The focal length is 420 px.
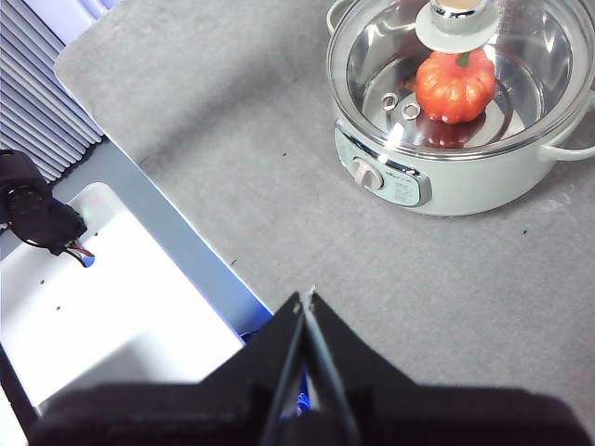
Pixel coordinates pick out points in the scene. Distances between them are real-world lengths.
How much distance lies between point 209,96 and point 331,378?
601mm

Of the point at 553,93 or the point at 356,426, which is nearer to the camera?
the point at 356,426

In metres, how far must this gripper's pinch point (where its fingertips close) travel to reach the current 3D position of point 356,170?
0.306

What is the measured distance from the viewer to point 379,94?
50.5 centimetres

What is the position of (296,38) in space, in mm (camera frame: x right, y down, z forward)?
(-13, -276, 634)

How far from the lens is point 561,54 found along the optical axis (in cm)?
39.6

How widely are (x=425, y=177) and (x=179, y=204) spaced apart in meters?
0.330

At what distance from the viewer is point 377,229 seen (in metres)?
0.487

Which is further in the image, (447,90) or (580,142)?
(580,142)

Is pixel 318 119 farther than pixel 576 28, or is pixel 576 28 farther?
pixel 318 119

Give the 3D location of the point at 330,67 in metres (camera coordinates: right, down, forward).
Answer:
(0.026, -0.156, 0.426)

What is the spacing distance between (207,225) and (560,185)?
1.356 ft

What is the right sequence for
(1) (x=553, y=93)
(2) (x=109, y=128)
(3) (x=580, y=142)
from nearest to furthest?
(1) (x=553, y=93) → (3) (x=580, y=142) → (2) (x=109, y=128)

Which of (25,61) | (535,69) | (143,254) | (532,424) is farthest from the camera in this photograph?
(25,61)

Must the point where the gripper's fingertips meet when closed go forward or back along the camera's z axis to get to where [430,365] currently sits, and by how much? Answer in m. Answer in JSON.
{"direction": "forward", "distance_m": 0.284}

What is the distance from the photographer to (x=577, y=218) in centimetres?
44.3

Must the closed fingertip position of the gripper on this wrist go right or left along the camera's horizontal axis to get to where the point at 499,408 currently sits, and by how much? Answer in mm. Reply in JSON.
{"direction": "right", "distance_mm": 26}

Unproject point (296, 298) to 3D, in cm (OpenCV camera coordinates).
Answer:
(-0.3, 2.3, 12.5)

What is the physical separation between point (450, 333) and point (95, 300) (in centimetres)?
41.8

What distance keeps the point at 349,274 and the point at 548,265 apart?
20.4 cm

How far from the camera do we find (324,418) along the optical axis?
73 mm

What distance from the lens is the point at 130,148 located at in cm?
61.7

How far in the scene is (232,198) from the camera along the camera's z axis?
0.546 m

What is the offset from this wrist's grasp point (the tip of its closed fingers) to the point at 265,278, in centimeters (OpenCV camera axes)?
(-4.6, 4.1, 35.9)

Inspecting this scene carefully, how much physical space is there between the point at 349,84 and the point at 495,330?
288 mm

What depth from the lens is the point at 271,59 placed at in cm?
62.8

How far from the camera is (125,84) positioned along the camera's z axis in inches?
26.53
